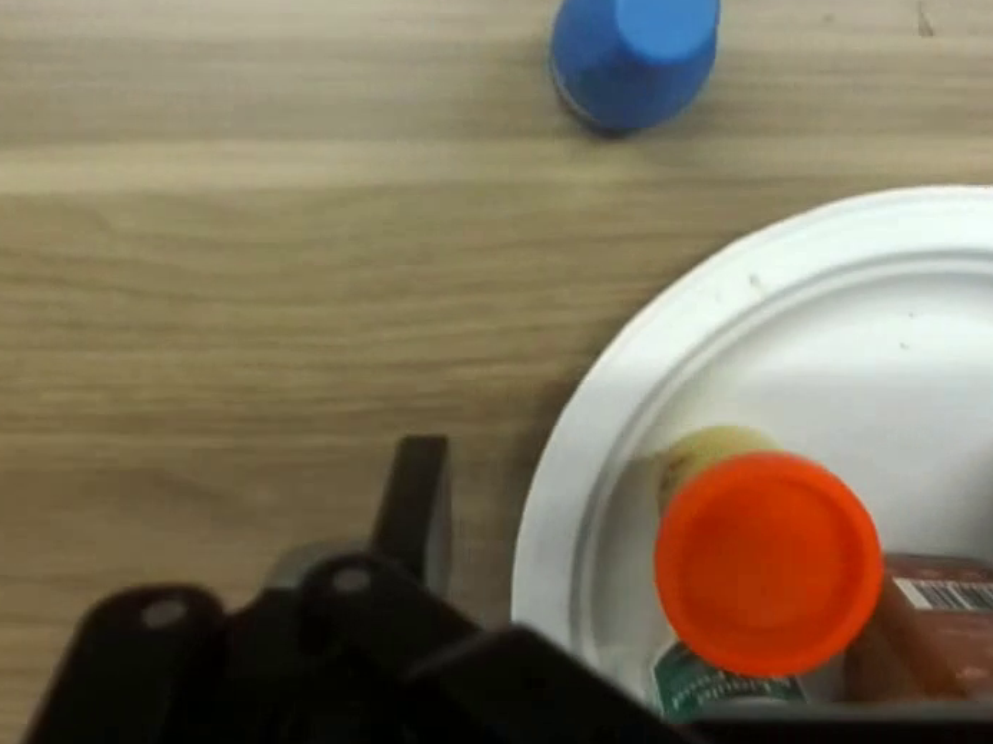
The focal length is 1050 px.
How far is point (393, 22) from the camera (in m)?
0.27
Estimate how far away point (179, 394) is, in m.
0.28
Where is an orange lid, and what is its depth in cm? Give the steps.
Pixel: (770, 546)
Edge pixels: (686, 485), (846, 646)
Span in pixels = √((846 − 686)² + (646 − 485)²) = 227 px
Real span ≈ 5.1 cm
Distance = focal length × real span ÷ span in pixels = 1050 × 5.1 ÷ 227 = 23.6 cm
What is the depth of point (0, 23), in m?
0.27
